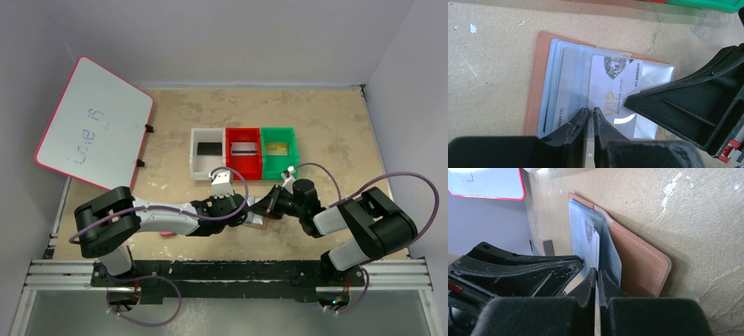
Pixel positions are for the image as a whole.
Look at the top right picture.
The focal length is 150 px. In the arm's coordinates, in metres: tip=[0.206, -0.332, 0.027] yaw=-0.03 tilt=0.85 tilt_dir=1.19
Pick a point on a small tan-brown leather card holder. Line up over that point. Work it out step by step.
Small tan-brown leather card holder: at (532, 91)
Where the gripper would land: (585, 107)
Gap right in the picture ~ -0.054 m
Gap up in the picture ~ 0.019 m
Picture right, in the arm's axes = (cos(yaw), sin(yaw)) = (cos(-0.03), sin(-0.03)) = (1.000, -0.030)
Picture up, in the arm's axes = (-sin(yaw), cos(yaw)) = (0.030, 1.000)
Move = gap right * picture right + gap up * picture up = -0.054 * (1.000, -0.030) + 0.019 * (0.030, 1.000) = (-0.053, 0.021) m
Target = tip + move = (0.206, -0.332) + (-0.053, 0.021) = (0.153, -0.311) m
Distance to move = sqrt((-0.053)**2 + 0.021**2) = 0.057 m
Already lined up (within 0.02 m)? 0.057 >= 0.02, so no
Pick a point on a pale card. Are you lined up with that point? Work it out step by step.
Pale card: at (568, 84)
Where the gripper would land: (585, 107)
Gap right in the picture ~ -0.021 m
Gap up in the picture ~ 0.026 m
Picture right, in the arm's axes = (cos(yaw), sin(yaw)) = (cos(-0.03), sin(-0.03)) = (1.000, -0.030)
Picture up, in the arm's axes = (-sin(yaw), cos(yaw)) = (0.030, 1.000)
Move = gap right * picture right + gap up * picture up = -0.021 * (1.000, -0.030) + 0.026 * (0.030, 1.000) = (-0.020, 0.027) m
Target = tip + move = (0.206, -0.332) + (-0.020, 0.027) = (0.186, -0.305) m
Distance to move = sqrt((-0.020)**2 + 0.027**2) = 0.034 m
Lined up (within 0.02 m)? 0.034 >= 0.02, so no
